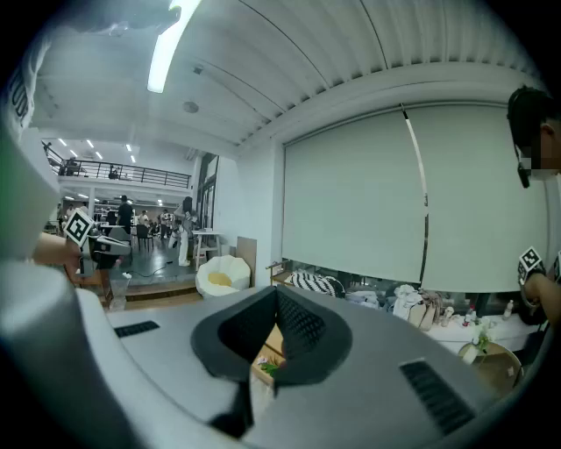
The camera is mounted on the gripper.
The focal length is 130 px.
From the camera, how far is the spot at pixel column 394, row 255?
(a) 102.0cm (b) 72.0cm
(a)
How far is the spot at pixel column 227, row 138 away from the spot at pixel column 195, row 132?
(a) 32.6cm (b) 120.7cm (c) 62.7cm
(c)
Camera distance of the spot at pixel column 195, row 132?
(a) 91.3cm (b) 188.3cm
(b)
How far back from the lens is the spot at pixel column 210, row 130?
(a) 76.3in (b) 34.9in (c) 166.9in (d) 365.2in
(a)
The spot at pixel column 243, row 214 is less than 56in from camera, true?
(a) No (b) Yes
(a)
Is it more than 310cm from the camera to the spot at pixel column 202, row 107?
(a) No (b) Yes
(a)
